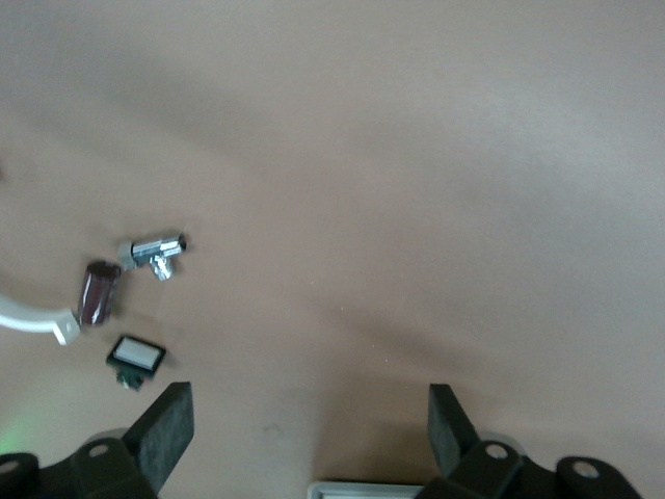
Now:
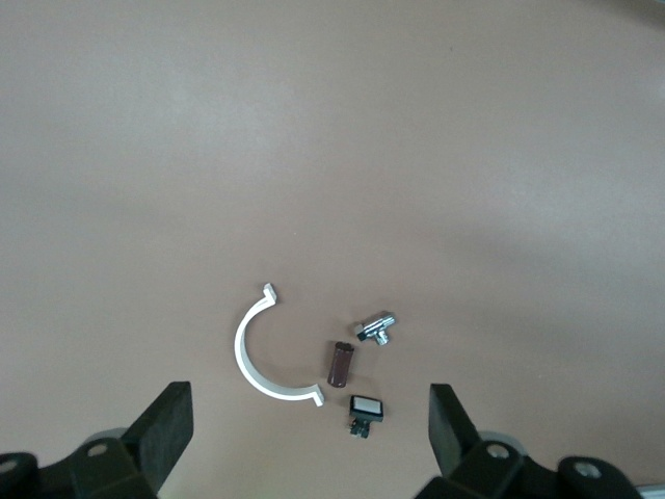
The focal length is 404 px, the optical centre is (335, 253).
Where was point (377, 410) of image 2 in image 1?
[150, 363]
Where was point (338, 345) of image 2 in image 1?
[92, 267]
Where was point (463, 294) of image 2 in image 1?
[301, 231]
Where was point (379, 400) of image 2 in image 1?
[162, 348]
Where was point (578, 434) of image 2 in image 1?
[417, 428]
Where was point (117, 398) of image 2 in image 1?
out of view
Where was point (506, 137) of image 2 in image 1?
out of view
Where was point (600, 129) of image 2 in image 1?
out of view
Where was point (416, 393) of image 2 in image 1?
[218, 346]
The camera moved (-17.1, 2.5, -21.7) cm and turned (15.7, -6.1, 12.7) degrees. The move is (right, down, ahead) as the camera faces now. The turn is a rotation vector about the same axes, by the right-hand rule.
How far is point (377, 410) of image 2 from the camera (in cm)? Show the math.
In image 1: (150, 363)
Lens distortion: small
Without the rotation = (150, 363) rotated by (-15.7, 6.1, -12.7) degrees = (222, 526)
Shift in x = 222 − 377 = -155 px
Pixels from centre = 222 − 335 = -113 px
Depth = (focal length × move right − pixels from centre × move ahead) ÷ shift = (404 × (-17.1) − (-113) × (-21.7)) ÷ (-155) = (-6908.4 − 2452.1) ÷ (-155) = -9360.5 ÷ (-155) = 60.4 cm
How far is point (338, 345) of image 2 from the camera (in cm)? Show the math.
In image 1: (92, 267)
Lens distortion: small
Without the rotation = (92, 267) rotated by (-15.7, 6.1, -12.7) degrees = (155, 427)
Shift in x = 155 − 338 = -183 px
Pixels from centre = 155 − 335 = -180 px
Depth = (focal length × move right − pixels from centre × move ahead) ÷ shift = (404 × (-17.1) − (-180) × (-21.7)) ÷ (-183) = (-6908.4 − 3906) ÷ (-183) = -10814.4 ÷ (-183) = 59.1 cm
